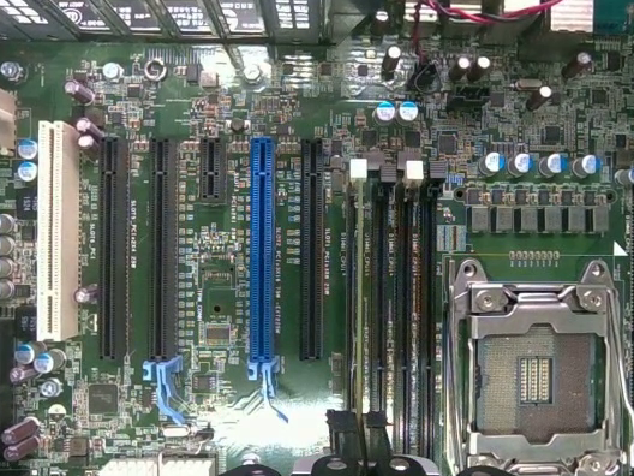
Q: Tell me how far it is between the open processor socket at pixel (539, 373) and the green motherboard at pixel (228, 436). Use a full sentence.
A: The direct distance between the open processor socket at pixel (539, 373) and the green motherboard at pixel (228, 436) works out to 137 millimeters.
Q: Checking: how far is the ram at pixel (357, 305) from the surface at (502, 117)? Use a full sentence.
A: The surface at (502, 117) lies at a distance from the ram at pixel (357, 305) of about 104 millimeters.
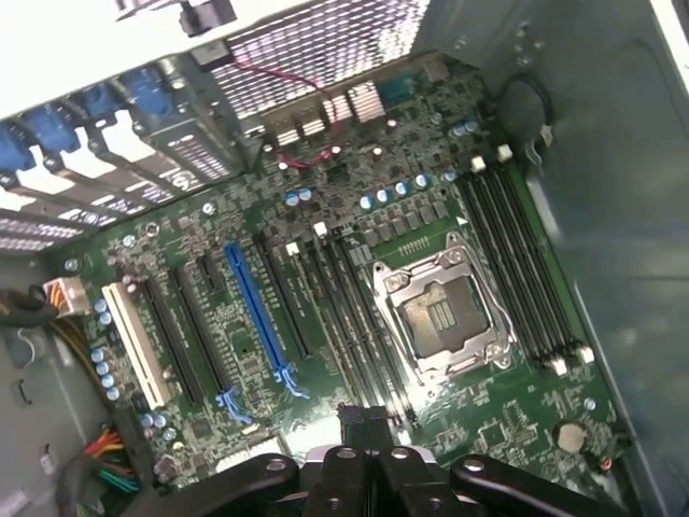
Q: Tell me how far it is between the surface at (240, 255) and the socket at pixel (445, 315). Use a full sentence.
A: The direct distance between the surface at (240, 255) and the socket at pixel (445, 315) works out to 148 millimeters.
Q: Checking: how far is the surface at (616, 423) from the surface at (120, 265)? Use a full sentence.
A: The surface at (120, 265) lies at a distance from the surface at (616, 423) of about 373 millimeters.
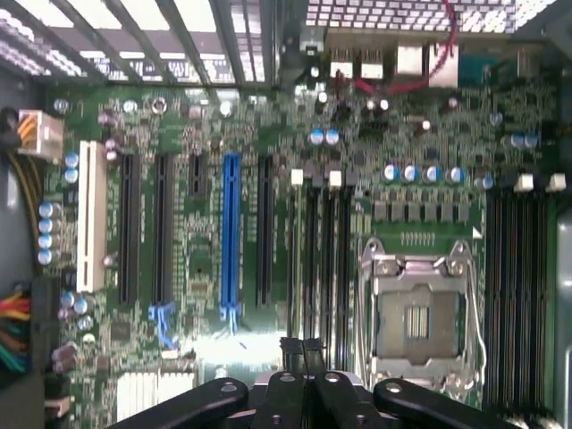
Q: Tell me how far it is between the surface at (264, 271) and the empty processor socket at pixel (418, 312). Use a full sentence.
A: The direct distance between the surface at (264, 271) and the empty processor socket at pixel (418, 312) works out to 100 millimeters.
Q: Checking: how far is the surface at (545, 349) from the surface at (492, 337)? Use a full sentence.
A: The surface at (492, 337) lies at a distance from the surface at (545, 349) of about 37 millimeters.
